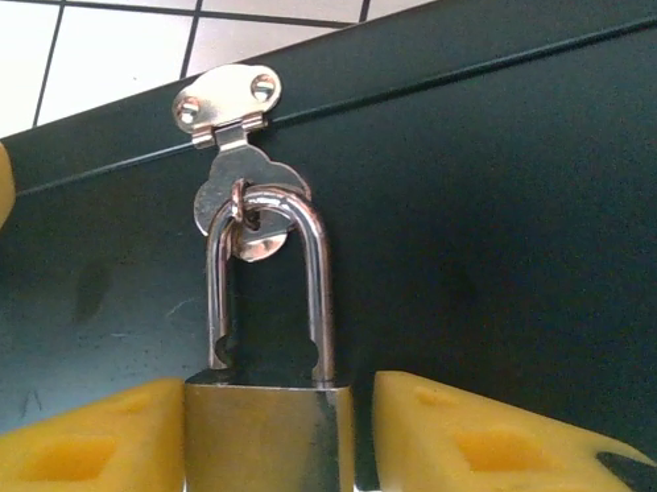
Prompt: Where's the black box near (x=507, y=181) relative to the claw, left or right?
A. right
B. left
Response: A. right

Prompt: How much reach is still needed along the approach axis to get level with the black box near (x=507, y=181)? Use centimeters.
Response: 1.3 cm

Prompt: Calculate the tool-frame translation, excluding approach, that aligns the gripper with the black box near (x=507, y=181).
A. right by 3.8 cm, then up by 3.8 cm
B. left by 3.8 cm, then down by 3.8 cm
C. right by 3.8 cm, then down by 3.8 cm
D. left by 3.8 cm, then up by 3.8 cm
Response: A. right by 3.8 cm, then up by 3.8 cm

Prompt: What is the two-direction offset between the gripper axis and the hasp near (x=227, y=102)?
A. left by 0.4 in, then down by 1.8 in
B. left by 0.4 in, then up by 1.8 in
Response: B. left by 0.4 in, then up by 1.8 in

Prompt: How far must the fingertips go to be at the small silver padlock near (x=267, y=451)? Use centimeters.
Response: 1.4 cm

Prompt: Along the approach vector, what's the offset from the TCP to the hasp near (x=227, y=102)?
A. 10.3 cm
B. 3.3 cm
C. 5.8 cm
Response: B. 3.3 cm

